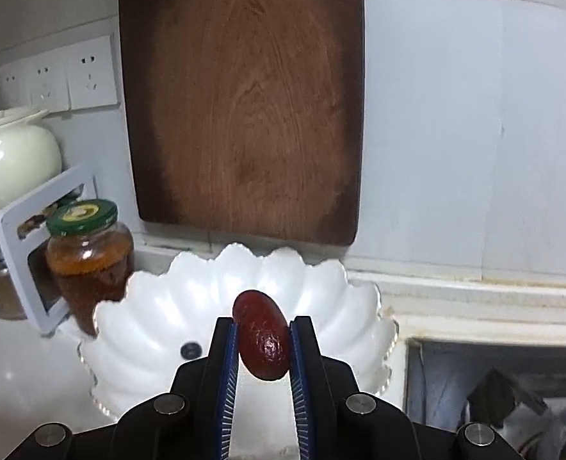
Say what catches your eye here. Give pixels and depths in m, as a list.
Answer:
- bowl [142, 313]: 0.400 m
- dark red date [262, 345]: 0.118 m

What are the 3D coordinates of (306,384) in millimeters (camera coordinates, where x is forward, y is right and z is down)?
(90, 6, 37)

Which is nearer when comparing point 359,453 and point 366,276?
point 359,453

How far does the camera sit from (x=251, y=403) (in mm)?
334

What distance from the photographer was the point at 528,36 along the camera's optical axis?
0.300 m

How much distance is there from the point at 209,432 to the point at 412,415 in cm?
30.2

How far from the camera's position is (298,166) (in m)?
0.395

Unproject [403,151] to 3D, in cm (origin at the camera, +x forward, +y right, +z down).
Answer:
(39.1, 12.5, -8.0)

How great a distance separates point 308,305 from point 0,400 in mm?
363

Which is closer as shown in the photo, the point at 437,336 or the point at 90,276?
the point at 90,276

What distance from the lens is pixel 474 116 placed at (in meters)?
0.354

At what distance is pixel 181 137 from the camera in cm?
41.8

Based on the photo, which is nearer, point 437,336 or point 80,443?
point 80,443

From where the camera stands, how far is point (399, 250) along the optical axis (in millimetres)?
441

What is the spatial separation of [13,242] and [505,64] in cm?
53.6

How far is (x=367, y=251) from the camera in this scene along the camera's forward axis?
0.452 m

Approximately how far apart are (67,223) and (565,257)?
0.561 meters

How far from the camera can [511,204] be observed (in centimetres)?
38.0
